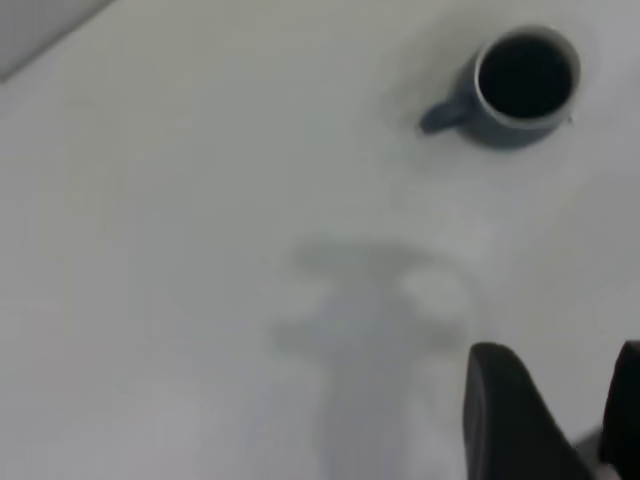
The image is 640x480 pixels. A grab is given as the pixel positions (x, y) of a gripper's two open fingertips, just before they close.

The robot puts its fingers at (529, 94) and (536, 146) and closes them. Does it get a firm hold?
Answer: Yes

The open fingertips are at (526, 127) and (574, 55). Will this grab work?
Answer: No

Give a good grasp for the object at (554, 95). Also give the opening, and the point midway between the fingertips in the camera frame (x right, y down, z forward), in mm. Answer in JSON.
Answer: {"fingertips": [[505, 25], [512, 139]], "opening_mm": 90, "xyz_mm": [143, -130, 485]}

